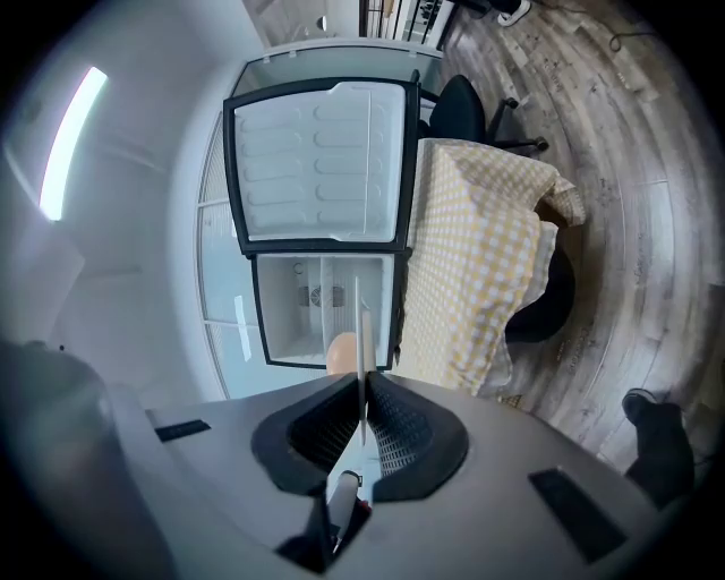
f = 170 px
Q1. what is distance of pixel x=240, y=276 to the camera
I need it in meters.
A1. Roughly 1.255 m

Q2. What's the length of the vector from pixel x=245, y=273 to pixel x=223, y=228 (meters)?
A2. Roughly 0.458 m

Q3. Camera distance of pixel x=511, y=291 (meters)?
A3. Roughly 0.176 m

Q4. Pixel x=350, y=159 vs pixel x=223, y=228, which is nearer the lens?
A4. Pixel x=350, y=159

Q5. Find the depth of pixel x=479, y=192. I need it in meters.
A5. Roughly 0.201 m

